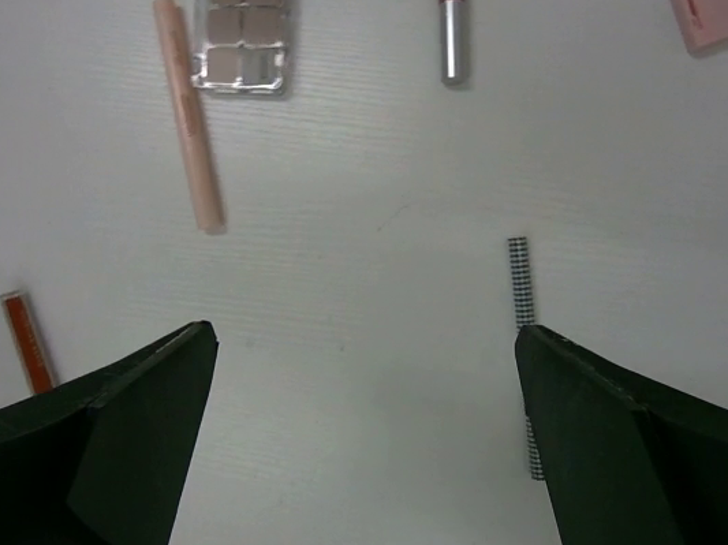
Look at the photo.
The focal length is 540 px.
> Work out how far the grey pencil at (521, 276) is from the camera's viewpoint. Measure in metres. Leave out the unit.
0.279
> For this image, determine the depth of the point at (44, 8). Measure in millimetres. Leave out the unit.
309
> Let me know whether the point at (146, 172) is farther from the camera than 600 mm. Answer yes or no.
no
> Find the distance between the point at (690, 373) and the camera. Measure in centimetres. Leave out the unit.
27.4
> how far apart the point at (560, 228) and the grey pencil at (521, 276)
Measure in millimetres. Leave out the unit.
32
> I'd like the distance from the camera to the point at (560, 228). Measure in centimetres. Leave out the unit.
27.8
